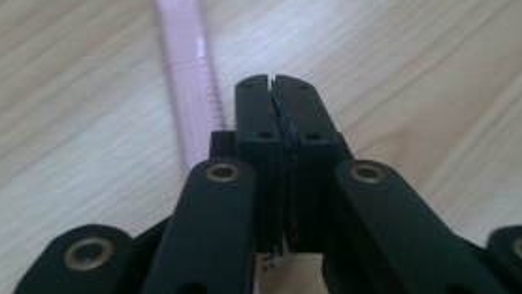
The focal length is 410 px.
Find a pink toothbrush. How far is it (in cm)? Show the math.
Pixel: (196, 100)
Edge pixels: (162, 33), (203, 26)
Span in pixels = sqrt((203 - 162)^2 + (33 - 26)^2) = 42 px
Real span ≈ 1.3 cm
Depth = focal length * real span / span in pixels = 410 * 1.3 / 42 = 12.7 cm
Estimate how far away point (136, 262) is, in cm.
6.2
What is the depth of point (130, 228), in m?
0.106
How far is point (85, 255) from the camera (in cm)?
6.1
